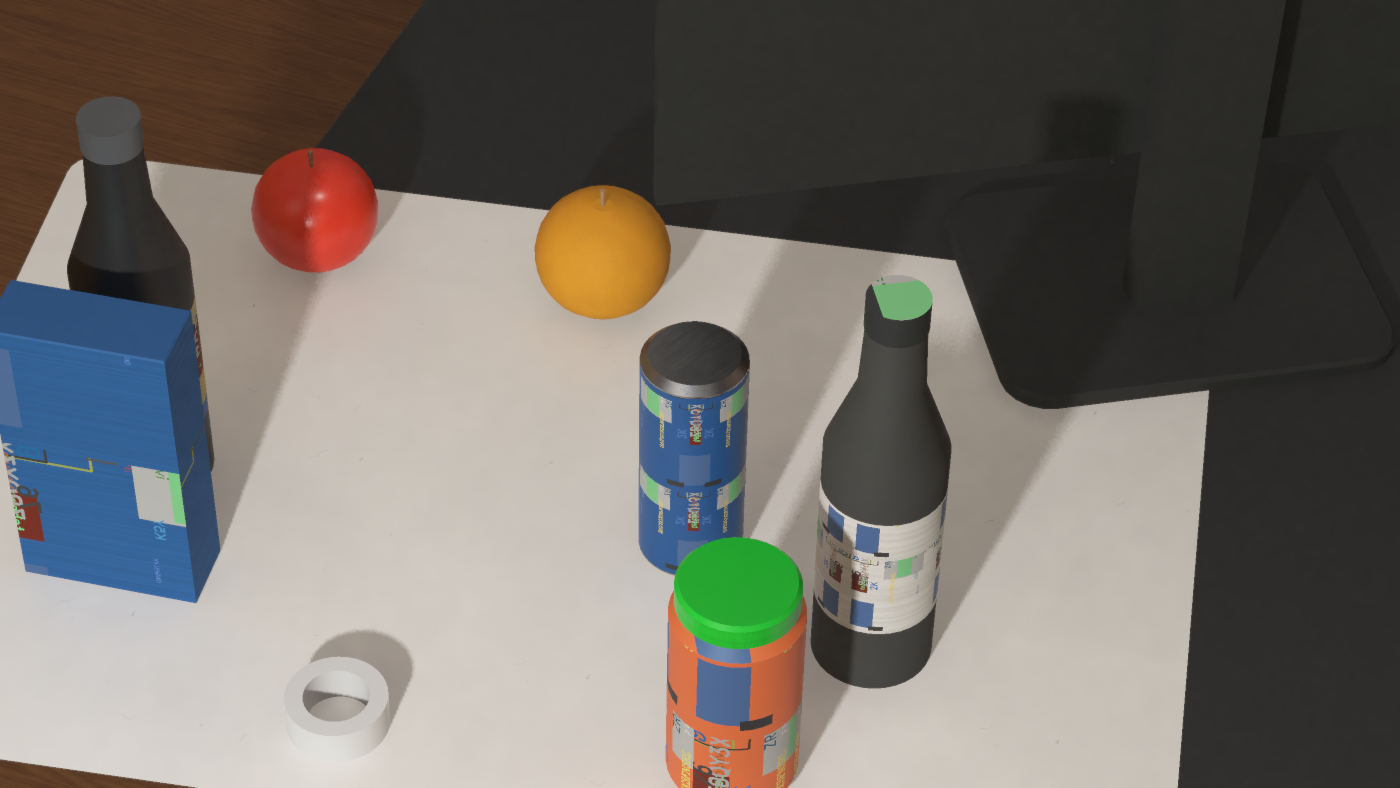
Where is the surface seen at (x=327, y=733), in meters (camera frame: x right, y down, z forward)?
(-0.176, 0.160, 1.547)

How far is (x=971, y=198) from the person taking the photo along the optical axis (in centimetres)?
184.7

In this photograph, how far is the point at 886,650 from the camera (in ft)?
5.180

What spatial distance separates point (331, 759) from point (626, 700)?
0.477 feet

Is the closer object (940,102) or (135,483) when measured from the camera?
(135,483)

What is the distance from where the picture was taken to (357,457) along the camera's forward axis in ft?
5.594

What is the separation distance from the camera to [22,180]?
279.7 centimetres

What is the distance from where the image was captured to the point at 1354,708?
159.4 centimetres

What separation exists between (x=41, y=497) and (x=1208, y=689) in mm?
578

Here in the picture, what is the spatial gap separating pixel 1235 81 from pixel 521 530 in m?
0.431

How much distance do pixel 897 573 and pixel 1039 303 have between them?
0.293 m

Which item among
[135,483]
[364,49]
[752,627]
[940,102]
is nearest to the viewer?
[752,627]

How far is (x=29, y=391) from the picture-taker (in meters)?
1.549

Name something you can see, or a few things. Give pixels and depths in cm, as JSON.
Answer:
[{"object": "can", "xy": [691, 440], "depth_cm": 157.5}]

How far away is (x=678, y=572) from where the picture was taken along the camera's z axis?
58.08 inches

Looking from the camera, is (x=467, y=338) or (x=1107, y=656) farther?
(x=467, y=338)

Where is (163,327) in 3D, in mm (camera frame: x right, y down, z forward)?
(-251, -31, 1530)

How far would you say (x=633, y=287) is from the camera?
1.747m
